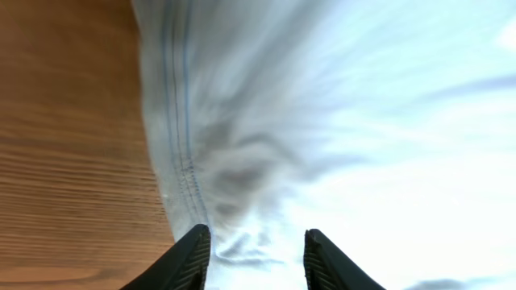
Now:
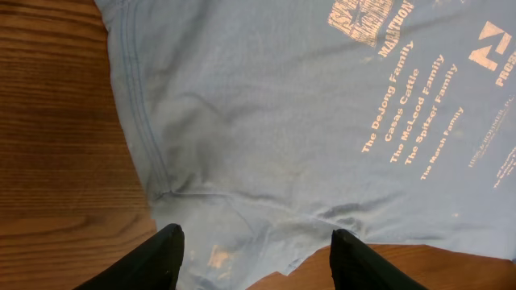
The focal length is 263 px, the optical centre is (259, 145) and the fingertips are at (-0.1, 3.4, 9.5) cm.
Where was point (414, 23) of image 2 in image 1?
out of view
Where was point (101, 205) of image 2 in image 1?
[122, 259]
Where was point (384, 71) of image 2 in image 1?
out of view
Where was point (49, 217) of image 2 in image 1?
[56, 267]
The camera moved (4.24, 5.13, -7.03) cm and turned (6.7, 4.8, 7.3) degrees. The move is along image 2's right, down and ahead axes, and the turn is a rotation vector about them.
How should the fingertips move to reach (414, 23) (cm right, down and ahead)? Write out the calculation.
In image 1: out of view, so can't triangulate
Estimated depth ≈ 23.4 cm
Right of the camera ≈ 14.0 cm
Down from the camera ≈ -11.0 cm
Offset = (right, down, depth) - fingertips = (14.0, -11.0, 23.4) - (-0.1, 3.4, 9.5) = (14.1, -14.4, 13.9) cm
Would the fingertips close on that exact spot? no
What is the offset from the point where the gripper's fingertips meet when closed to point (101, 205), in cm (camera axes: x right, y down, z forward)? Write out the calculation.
In image 1: (122, 259)
Lens distortion: small
With the camera's turn undone = (122, 259) rotated by (-6.7, -4.8, -7.3) degrees = (102, 325)
Shift in y = 325 - 205 = 120 px
Pixels from centre = 325 - 145 = 180 px
Depth = (focal length · move down - pixels from centre · move ahead) / shift = (263 · 5.13 - 180 · (-7.03)) / 120 = (1349.19 - (-1265.4)) / 120 = 2614.59 / 120 = 21.8 cm
Right of the camera = (x - centre x) · depth / focal length = (101 - 259) · 21.8 / 263 = -13.1 cm
Down from the camera = (y - centre y) · depth / focal length = (205 - 145) · 21.8 / 263 = 5.0 cm
Offset = (right, down, depth) - fingertips = (-13.1, 5.0, 21.8) - (-0.1, 3.4, 9.5) = (-13.0, 1.6, 12.3) cm
Would the fingertips close on that exact spot? no
